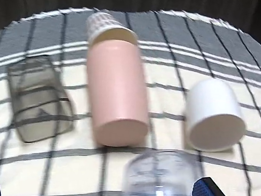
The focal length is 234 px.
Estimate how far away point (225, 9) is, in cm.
83.5
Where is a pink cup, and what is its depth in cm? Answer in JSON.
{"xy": [118, 95], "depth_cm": 23.0}
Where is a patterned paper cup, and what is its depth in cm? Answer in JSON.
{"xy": [103, 26], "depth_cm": 30.3}
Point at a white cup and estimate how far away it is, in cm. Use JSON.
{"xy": [213, 114], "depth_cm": 20.7}
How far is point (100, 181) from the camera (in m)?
0.23
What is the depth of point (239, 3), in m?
0.80
